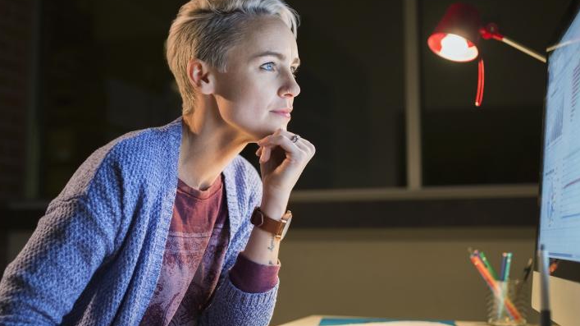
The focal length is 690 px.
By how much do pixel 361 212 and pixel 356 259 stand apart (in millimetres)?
158

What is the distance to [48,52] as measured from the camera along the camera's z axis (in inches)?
120

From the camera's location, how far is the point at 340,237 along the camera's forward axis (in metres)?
2.33

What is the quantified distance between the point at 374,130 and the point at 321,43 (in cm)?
41

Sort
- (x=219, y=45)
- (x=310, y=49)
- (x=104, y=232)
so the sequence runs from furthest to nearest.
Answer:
(x=310, y=49) → (x=219, y=45) → (x=104, y=232)

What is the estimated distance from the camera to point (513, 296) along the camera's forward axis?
5.34 ft

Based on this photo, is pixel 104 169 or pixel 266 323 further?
pixel 266 323

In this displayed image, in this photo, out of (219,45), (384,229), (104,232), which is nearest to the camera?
(104,232)

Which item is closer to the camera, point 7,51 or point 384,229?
point 384,229

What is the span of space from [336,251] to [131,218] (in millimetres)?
1282

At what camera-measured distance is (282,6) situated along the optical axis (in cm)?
139

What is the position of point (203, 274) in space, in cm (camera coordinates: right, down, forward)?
(-17, 22, 136)

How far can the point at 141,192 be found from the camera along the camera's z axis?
1.14m

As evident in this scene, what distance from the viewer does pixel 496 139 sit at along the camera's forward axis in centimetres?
250

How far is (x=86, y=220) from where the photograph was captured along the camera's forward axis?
3.38ft

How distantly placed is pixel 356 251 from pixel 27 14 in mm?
1812

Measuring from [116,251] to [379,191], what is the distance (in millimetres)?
1382

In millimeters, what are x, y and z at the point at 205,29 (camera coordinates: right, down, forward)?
(-165, -260, 1343)

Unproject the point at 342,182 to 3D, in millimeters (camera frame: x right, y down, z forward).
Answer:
(199, 75, 2638)

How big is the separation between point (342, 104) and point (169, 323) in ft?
4.98

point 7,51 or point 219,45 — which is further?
point 7,51

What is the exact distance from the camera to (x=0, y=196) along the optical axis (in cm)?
280

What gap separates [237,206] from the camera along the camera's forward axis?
141cm
